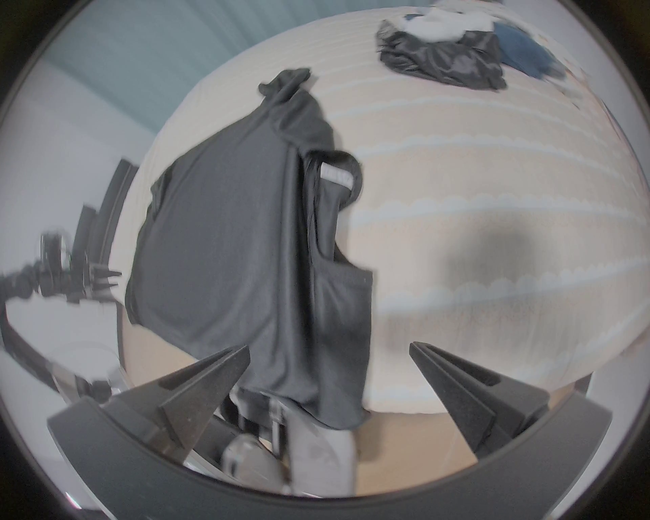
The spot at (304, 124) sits 7.1in from the camera.
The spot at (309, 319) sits 5.7in from the camera.
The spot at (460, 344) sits 4.2in from the camera.
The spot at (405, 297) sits 5.1in from the camera.
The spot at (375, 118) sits 6.6in from the camera.
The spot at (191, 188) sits 10.5in from the camera.
